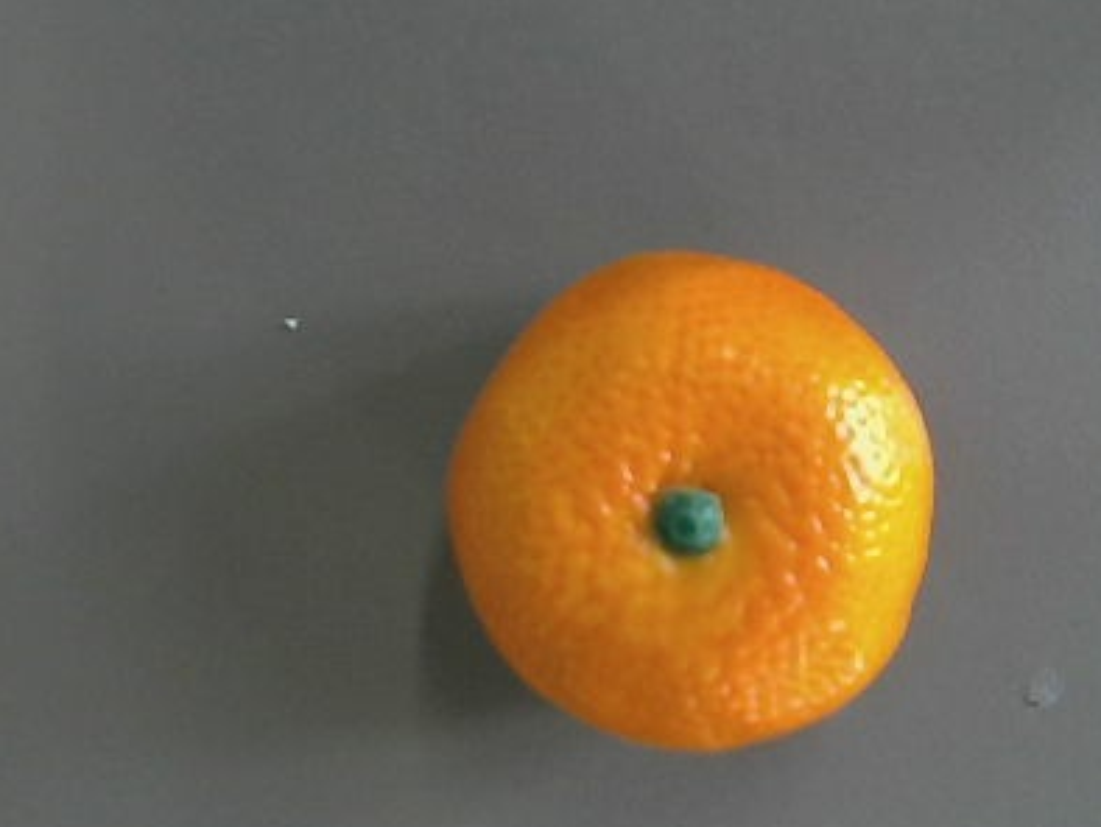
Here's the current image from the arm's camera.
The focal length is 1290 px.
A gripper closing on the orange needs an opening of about six centimetres.
